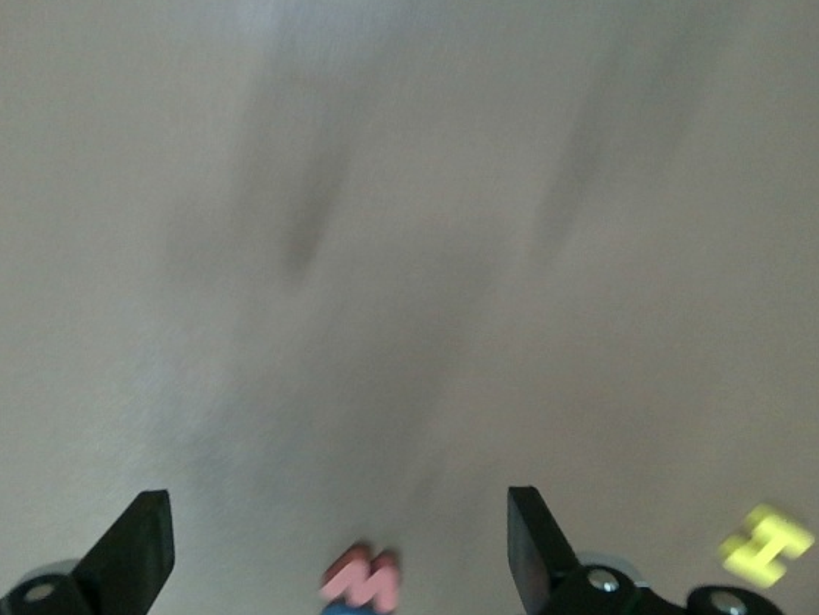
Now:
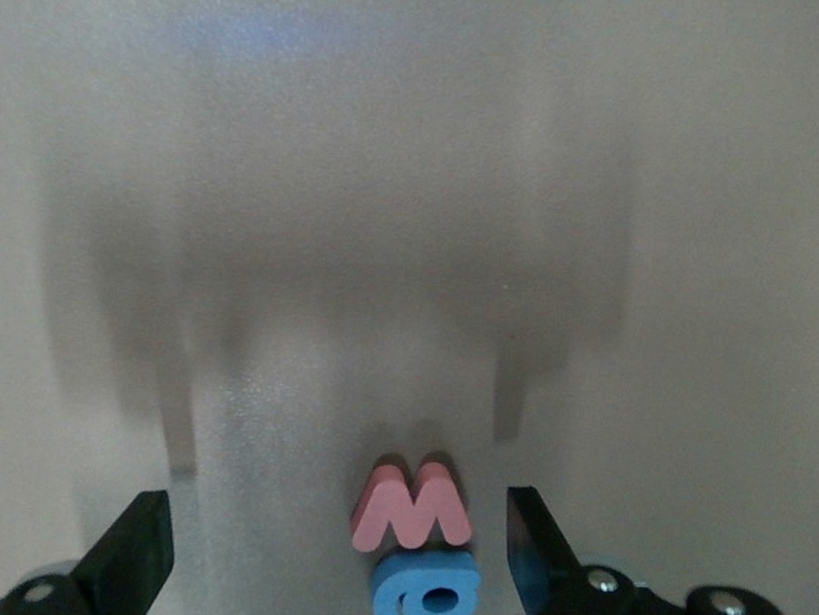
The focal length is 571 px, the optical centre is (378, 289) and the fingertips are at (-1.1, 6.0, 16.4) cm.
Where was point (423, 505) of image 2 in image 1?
[372, 581]
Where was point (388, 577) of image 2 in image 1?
out of view
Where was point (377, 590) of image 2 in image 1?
out of view
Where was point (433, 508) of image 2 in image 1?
[377, 585]
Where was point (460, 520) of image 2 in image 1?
[392, 596]
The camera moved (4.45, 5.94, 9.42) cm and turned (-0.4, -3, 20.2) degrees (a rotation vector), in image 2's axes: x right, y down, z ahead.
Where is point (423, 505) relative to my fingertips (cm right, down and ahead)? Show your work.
In image 1: (372, 581)
Lens distortion: small
Corrected for the turn = (372, 581) rotated by (0.4, 3, -20.2) degrees = (502, 557)
Parallax in x = 502 - 423 = 79 px
Pixels from centre = 502 - 378 = 124 px
Depth = (focal length * move right - pixels from centre * move ahead) / parallax = (571 * 4.45 - 124 * 9.42) / 79 = (2540.95 - 1168.08) / 79 = 1372.87 / 79 = 17.4 cm
Right of the camera = (x - centre x) * depth / focal length = (423 - 378) * 17.4 / 571 = 1.4 cm
Down from the camera = (y - centre y) * depth / focal length = (505 - 289) * 17.4 / 571 = 6.6 cm
From the fingertips = (right, down, depth) - fingertips = (1.4, 6.6, 17.4) - (-1.1, 6.0, 16.4) = (2.5, 0.6, 1.0) cm
Between the fingers? maybe
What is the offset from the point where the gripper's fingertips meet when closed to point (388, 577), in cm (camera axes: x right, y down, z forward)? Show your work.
In image 1: out of view, so can't triangulate
Estimated depth: about 17.2 cm
Right of the camera = (x - centre x) * depth / focal length = (388 - 378) * 17.2 / 571 = 0.3 cm
Down from the camera = (y - centre y) * depth / focal length = (577 - 289) * 17.2 / 571 = 8.7 cm
From the fingertips = (right, down, depth) - fingertips = (0.3, 8.7, 17.2) - (-1.1, 6.0, 16.4) = (1.4, 2.7, 0.8) cm
Between the fingers? no
